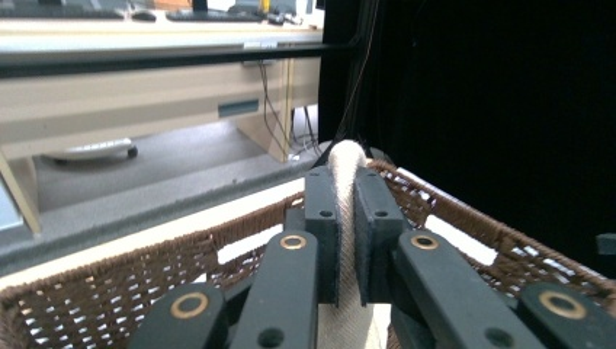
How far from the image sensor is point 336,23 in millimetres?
1410

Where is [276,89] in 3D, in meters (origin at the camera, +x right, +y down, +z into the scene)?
(-0.167, -0.449, 1.661)

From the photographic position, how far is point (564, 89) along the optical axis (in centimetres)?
101.3

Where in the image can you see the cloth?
(347, 156)

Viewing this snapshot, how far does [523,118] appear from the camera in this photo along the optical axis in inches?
44.44

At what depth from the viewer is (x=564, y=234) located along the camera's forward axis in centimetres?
110.5

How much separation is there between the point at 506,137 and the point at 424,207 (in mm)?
1043

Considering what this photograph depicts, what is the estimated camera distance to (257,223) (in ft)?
1.052

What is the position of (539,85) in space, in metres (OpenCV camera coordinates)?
(0.788, -0.306, 1.066)

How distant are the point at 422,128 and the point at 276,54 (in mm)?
759

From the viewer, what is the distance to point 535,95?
1.083 meters

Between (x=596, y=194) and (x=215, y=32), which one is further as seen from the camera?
(x=215, y=32)

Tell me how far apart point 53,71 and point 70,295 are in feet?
2.913

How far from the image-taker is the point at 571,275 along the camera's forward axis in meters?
0.273

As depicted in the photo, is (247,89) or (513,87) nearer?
(513,87)

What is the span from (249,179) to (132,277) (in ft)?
4.767

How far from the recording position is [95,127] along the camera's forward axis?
1255 mm

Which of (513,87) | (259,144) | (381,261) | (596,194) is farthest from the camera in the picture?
(259,144)
